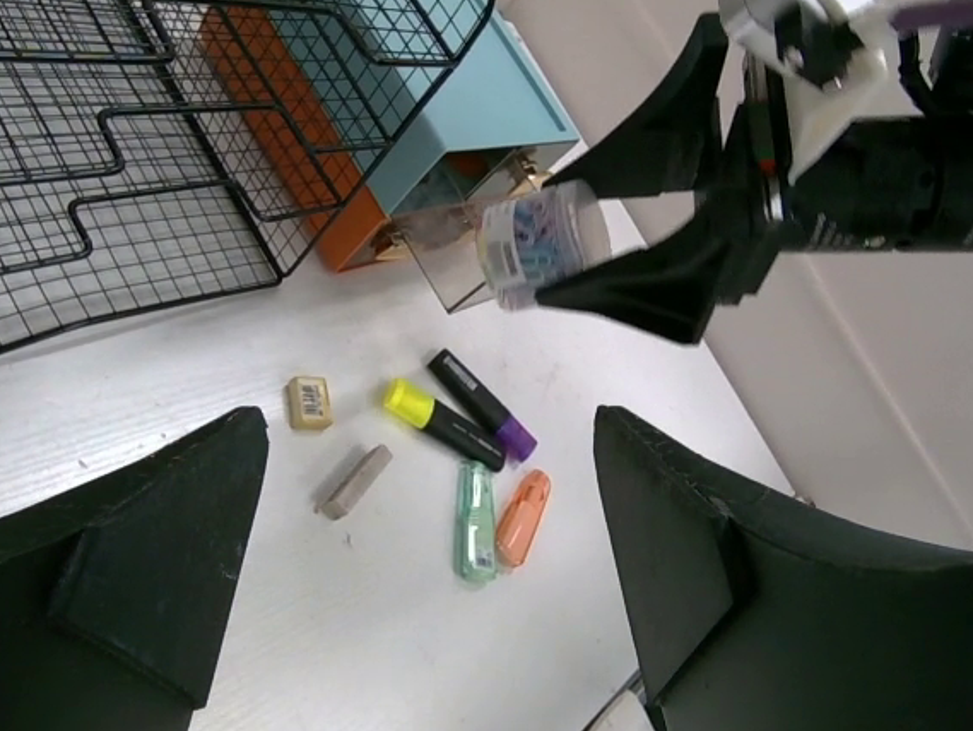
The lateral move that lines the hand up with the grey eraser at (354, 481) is 2.1 inches to the left.
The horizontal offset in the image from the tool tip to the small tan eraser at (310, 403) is 3.3 inches to the left.
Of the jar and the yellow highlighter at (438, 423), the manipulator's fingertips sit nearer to the jar.
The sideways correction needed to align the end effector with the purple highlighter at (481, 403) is 1.2 inches to the right.
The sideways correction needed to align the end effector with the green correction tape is 0.9 inches to the right.
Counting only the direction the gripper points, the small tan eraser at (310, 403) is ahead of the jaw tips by 6.2 inches.
